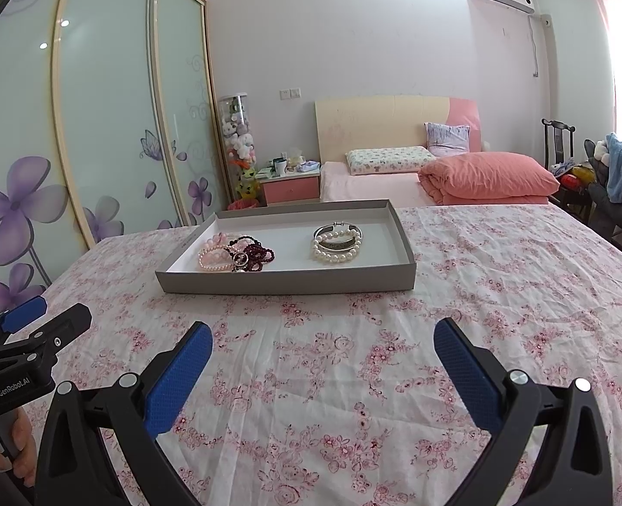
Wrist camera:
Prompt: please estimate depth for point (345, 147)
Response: 2.12m

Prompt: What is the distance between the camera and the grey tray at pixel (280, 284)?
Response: 0.29m

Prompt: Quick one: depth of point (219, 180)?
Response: 2.22m

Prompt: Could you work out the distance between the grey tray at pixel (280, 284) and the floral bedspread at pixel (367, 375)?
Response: 0.14m

